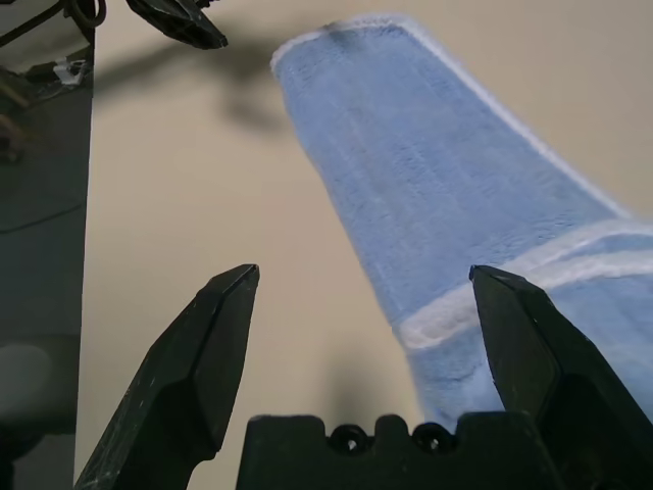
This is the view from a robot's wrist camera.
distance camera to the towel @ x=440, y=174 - 19.1 cm.
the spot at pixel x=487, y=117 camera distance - 20.6 cm.
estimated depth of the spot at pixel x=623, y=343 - 13.4 cm.
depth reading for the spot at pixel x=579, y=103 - 20.2 cm.
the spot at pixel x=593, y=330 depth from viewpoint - 13.8 cm.
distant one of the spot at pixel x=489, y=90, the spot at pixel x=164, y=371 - The spot at pixel x=489, y=90.
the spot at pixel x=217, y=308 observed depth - 9.1 cm.
